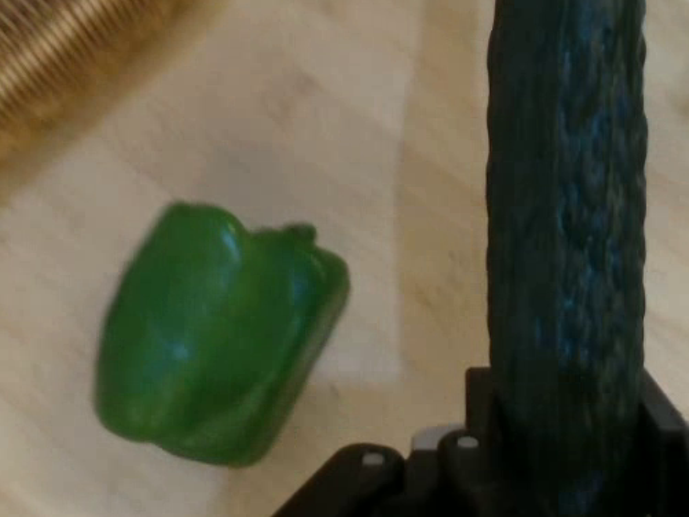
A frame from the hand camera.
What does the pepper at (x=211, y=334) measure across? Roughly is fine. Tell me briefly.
Maybe 7 centimetres.
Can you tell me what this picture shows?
A green bell pepper lies on a pale wooden-looking surface, with a long dark green cucumber-like object upright above black gripper parts on the right and part of a ribbed, golden-brown object in the top left corner.
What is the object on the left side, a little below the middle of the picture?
It is a green bell pepper.
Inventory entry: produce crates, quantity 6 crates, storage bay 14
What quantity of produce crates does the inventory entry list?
The entry lists 6 crates.
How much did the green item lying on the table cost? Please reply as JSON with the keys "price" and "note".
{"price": null, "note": "The price can't be told from the photo."}
